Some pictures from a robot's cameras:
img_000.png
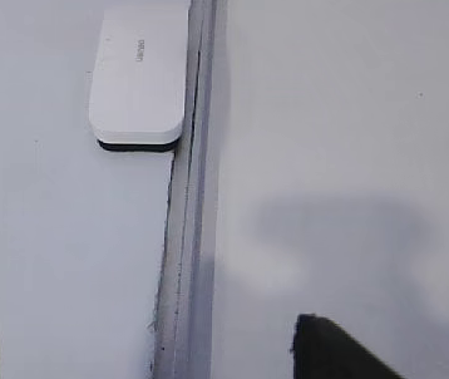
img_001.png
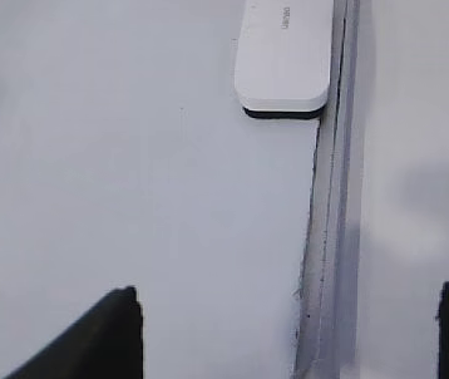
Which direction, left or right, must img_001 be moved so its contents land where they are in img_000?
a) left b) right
a)

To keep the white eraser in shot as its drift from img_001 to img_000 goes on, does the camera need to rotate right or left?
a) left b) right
a)

